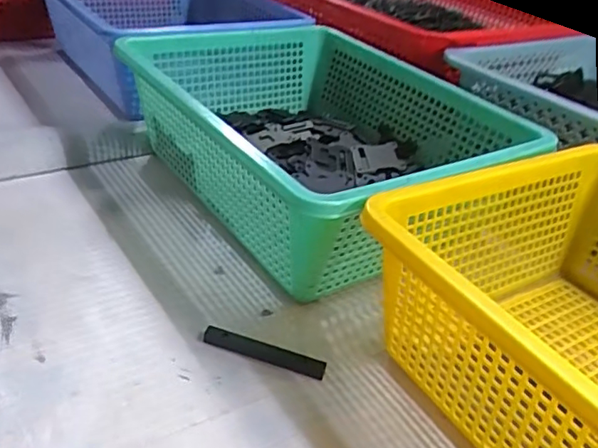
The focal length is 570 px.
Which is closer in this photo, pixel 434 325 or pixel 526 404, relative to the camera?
pixel 526 404

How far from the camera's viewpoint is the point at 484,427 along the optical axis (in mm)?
289

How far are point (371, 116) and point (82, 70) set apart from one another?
1.171ft

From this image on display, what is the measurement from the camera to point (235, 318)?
0.367 metres

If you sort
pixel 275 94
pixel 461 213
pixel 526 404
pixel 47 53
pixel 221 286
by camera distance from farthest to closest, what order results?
pixel 47 53, pixel 275 94, pixel 221 286, pixel 461 213, pixel 526 404

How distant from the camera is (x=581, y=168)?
1.318 feet

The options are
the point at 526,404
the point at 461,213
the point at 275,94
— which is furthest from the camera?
the point at 275,94

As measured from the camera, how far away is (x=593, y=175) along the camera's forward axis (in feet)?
1.343

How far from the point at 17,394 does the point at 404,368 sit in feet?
0.707

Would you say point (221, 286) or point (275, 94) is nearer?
point (221, 286)

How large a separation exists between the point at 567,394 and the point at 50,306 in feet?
0.966

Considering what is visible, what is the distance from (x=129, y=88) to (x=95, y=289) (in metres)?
0.256

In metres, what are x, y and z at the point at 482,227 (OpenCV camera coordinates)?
(0.118, 0.003, 0.366)

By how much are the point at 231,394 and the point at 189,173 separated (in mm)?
220

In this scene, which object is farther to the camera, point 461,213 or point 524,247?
point 524,247

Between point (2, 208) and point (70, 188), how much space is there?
5.5 cm

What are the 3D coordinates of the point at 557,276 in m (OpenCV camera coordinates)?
(0.198, 0.040, 0.436)

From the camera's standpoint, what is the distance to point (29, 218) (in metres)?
0.437

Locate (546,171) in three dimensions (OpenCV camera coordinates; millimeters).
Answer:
(164, -35, 378)

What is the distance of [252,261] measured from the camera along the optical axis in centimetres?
42.1

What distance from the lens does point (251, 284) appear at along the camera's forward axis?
0.397m

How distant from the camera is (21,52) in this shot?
2.348 feet

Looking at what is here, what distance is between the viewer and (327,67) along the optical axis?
58.3cm
